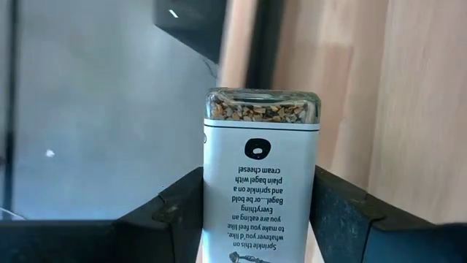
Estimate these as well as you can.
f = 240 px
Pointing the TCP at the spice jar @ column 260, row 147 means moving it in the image up.
